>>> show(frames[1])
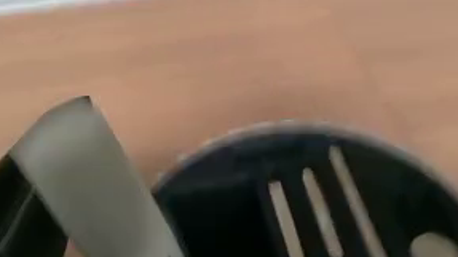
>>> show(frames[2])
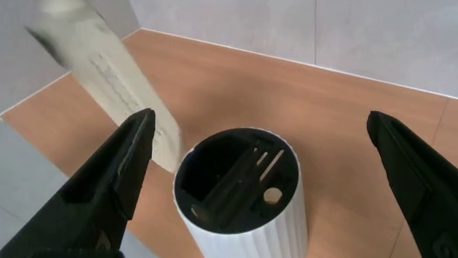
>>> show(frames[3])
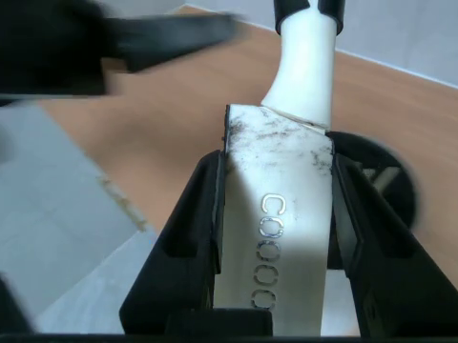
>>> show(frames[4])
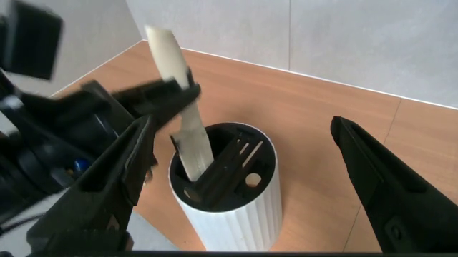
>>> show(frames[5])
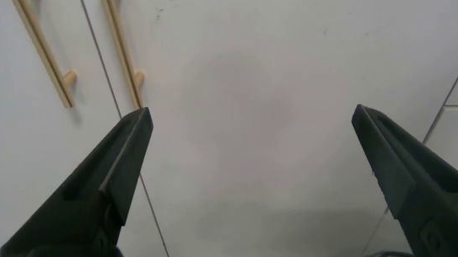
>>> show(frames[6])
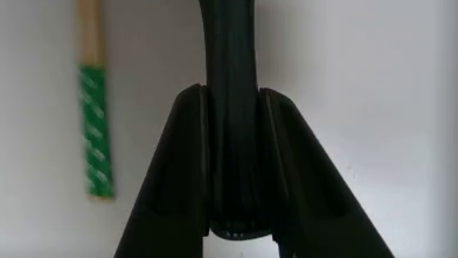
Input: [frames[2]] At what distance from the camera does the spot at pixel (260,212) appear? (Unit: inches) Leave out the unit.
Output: 11.4
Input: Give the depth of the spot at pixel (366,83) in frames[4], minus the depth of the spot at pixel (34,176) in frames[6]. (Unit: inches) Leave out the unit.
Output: 15.1
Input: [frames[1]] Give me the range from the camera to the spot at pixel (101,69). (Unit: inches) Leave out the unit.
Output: 20.5
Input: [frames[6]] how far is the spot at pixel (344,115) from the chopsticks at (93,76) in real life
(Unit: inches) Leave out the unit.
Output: 5.6
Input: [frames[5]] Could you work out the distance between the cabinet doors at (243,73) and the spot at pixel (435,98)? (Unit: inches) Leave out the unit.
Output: 8.5
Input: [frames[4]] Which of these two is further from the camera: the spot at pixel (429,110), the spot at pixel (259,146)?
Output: spot at pixel (429,110)
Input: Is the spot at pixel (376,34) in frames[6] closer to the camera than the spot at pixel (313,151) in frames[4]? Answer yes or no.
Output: yes
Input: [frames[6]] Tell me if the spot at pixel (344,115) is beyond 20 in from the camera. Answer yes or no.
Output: no
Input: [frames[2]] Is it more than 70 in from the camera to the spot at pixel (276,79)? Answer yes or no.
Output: no
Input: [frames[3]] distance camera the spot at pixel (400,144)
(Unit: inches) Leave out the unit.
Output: 20.8
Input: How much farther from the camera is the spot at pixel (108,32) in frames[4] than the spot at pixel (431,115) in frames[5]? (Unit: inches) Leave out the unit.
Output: 26.6
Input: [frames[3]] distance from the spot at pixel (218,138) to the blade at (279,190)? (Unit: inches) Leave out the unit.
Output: 20.2
